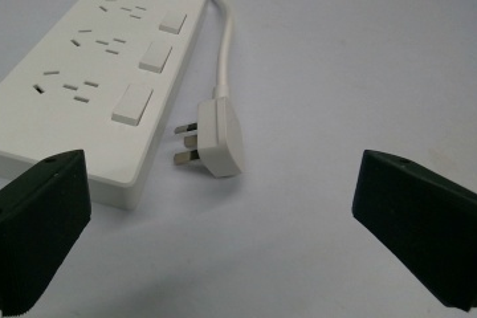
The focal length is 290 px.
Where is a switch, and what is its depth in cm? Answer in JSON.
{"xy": [127, 111], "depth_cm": 15.0}
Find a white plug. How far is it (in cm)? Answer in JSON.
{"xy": [217, 139], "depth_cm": 14.1}
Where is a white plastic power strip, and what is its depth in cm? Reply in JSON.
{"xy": [84, 97], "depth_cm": 15.3}
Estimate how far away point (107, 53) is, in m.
0.176
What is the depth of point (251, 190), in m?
0.166
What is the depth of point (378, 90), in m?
0.240
